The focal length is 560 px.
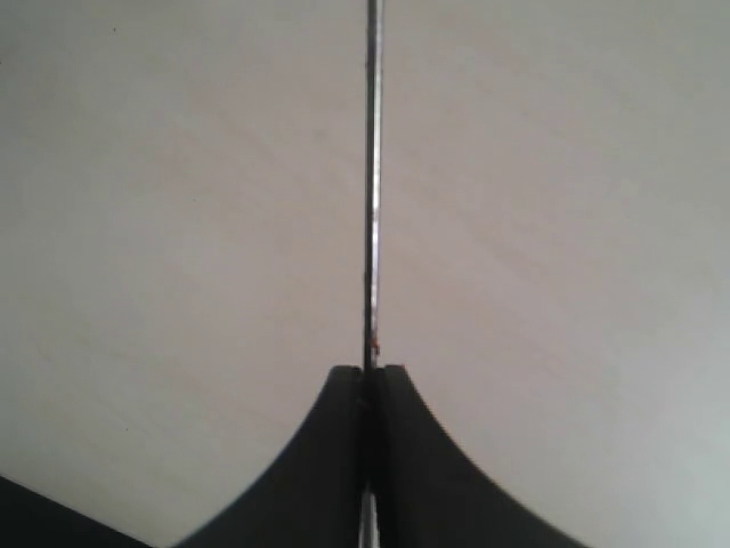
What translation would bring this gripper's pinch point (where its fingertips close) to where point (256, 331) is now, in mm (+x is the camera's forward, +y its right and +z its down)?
(136, -50, 3)

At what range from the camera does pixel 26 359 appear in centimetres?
25.2

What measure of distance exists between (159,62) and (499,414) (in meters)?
0.221

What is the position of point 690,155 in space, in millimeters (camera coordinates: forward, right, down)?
(262, 151, -44)

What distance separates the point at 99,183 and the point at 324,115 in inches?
4.02

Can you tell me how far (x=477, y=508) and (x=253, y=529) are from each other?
2.6 cm

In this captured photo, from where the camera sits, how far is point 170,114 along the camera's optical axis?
24.6cm

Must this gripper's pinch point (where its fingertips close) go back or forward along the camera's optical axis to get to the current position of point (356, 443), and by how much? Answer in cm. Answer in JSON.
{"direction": "back", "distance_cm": 3.2}

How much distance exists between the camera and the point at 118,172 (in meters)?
0.247

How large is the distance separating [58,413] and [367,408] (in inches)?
8.18

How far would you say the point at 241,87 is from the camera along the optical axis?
0.246m

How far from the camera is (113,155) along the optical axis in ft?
0.807

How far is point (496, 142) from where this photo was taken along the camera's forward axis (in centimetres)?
25.5

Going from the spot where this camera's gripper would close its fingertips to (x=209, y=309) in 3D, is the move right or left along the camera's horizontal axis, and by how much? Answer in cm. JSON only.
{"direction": "left", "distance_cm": 7.1}

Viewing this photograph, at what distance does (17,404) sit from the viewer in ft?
0.832

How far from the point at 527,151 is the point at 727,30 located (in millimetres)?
107

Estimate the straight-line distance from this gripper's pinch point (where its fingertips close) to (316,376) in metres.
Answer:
0.144

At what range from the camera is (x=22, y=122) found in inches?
9.56

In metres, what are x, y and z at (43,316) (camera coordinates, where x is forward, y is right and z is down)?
(0.251, -0.141, 0.029)

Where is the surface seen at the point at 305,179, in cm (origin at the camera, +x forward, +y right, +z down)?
(25.2, -2.6, -3.2)

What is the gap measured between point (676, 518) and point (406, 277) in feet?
0.592

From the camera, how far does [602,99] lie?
257 millimetres
